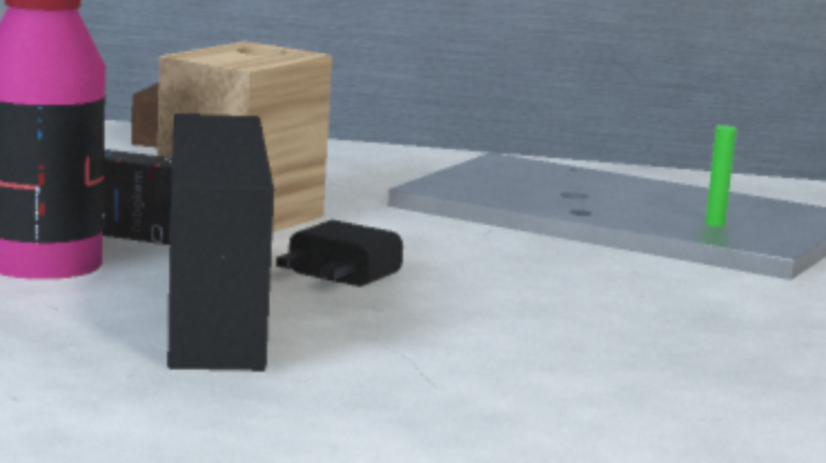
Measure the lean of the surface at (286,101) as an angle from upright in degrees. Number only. 0
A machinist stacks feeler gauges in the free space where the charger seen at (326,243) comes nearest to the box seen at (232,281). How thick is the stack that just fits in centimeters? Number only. 0.8
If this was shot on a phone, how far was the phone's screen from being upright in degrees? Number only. 14
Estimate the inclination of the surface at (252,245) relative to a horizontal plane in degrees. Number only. 90
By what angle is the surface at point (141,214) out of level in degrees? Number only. 90
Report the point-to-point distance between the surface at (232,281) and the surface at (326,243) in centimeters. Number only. 13.1
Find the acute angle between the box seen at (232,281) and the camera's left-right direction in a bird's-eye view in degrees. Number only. 84
